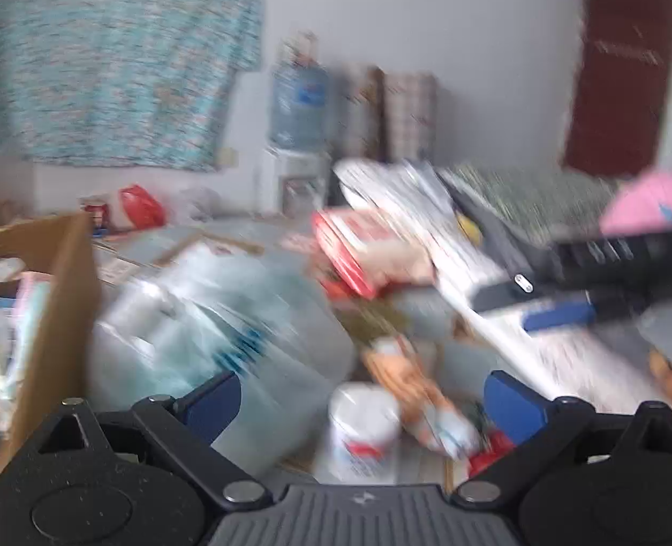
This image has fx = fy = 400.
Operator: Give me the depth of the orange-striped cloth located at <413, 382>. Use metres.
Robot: From the lens, the orange-striped cloth located at <413, 382> is about 0.324 m away.
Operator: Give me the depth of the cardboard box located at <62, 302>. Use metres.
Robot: From the lens, the cardboard box located at <62, 302> is about 0.272 m away.
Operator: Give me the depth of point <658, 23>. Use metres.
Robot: From the lens, point <658, 23> is about 1.522 m away.
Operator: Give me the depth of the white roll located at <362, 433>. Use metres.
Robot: From the lens, the white roll located at <362, 433> is about 0.242 m away.
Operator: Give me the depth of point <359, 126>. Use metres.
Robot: From the lens, point <359, 126> is about 1.794 m away.
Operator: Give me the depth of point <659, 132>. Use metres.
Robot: From the lens, point <659, 132> is about 1.756 m away.
